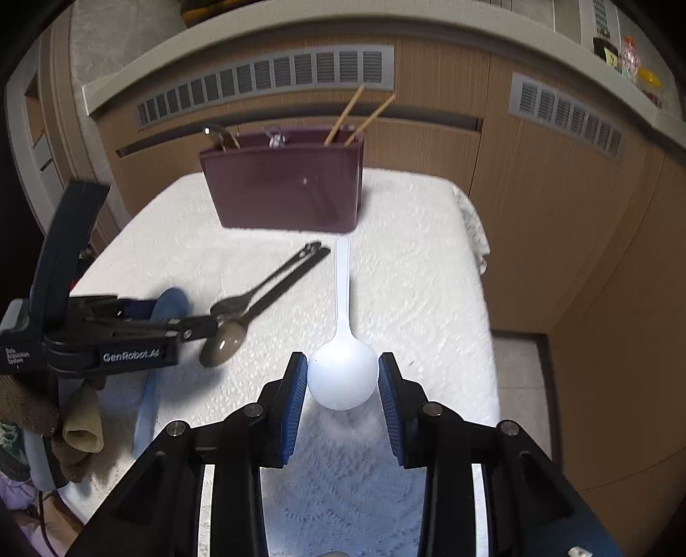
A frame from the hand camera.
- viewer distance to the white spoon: 5.0 in
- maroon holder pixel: (284, 188)
